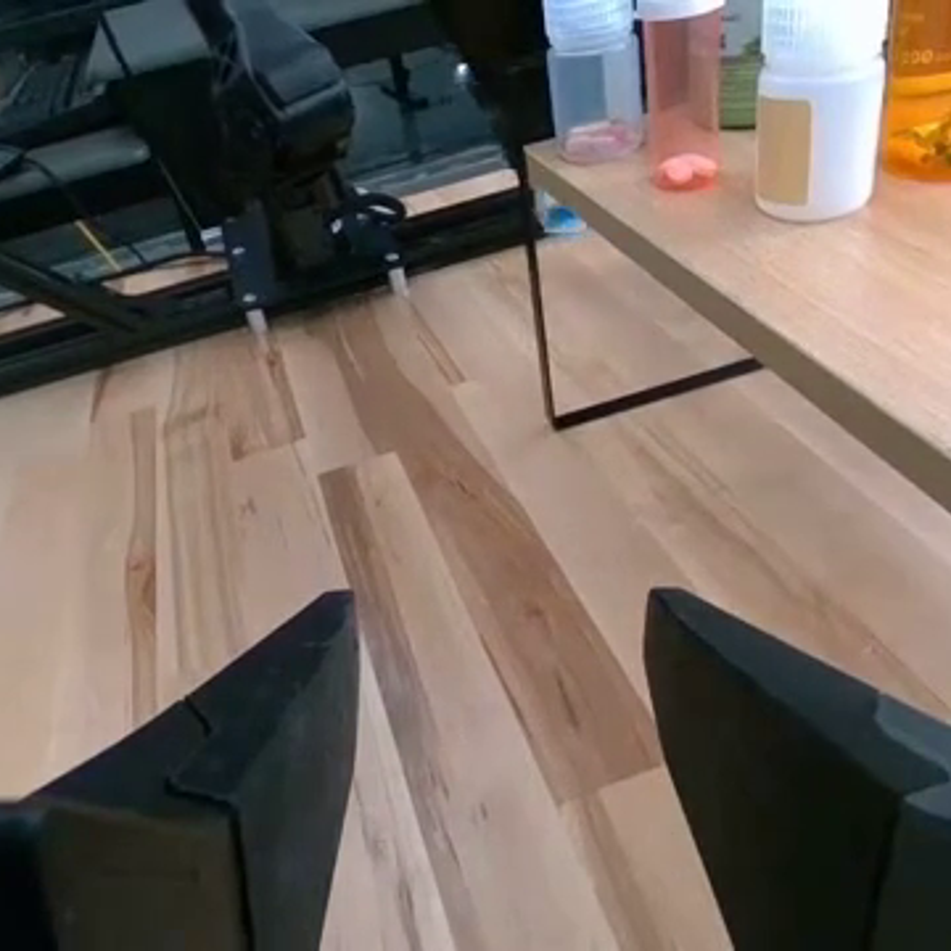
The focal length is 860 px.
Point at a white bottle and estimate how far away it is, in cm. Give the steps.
Position in the image: (825, 70)
Opposite edges: (758, 108), (879, 112)
Size in the image = sqrt((879 - 758)^2 + (112 - 108)^2) = 121 px
True size: about 3.3 cm
Depth = focal length * true size / size in the image = 860 * 3.3 / 121 = 23.5 cm
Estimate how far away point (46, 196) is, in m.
0.928
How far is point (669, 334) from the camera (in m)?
0.515
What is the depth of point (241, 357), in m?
0.602
